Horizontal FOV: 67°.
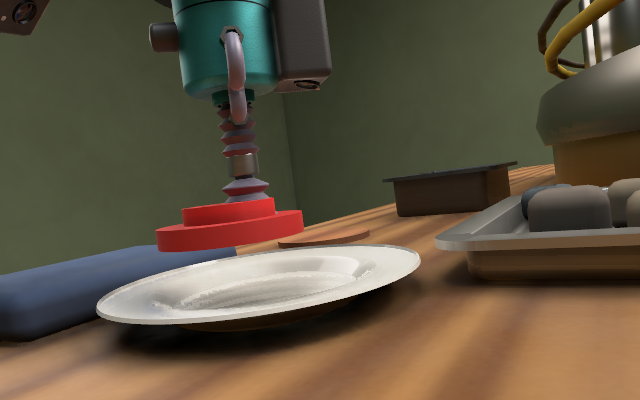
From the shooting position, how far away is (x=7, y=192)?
2.859m

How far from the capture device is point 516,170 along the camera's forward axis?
1.695m

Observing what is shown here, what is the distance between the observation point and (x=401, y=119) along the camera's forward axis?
471.1 cm

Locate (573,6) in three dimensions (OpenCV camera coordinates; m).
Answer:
(2.035, -1.553, 3.881)

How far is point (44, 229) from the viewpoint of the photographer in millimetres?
3024

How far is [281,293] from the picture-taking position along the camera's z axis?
21.2cm

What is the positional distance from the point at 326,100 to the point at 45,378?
16.671ft

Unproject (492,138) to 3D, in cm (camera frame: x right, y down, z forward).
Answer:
(153.3, -54.7, 429.8)

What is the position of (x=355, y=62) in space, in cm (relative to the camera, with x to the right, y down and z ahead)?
(36.0, -139.3, 489.9)

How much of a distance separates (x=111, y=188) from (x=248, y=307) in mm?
3603

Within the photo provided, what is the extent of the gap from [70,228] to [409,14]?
3.445m

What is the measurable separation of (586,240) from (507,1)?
455.9cm

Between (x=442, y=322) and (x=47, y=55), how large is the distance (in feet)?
11.886

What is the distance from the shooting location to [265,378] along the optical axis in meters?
0.133

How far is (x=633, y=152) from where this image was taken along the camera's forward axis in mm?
445

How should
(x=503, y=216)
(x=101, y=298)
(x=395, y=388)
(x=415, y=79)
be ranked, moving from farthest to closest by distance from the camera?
(x=415, y=79) → (x=503, y=216) → (x=101, y=298) → (x=395, y=388)

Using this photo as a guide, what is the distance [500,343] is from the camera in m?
0.136

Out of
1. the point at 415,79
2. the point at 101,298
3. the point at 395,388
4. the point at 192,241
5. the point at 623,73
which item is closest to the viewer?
the point at 395,388

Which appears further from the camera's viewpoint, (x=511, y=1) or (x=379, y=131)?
(x=379, y=131)

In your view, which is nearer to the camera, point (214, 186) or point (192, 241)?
point (192, 241)

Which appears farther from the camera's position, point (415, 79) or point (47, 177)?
point (415, 79)

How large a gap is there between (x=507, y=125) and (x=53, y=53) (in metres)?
3.560

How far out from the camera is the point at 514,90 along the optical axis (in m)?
4.166
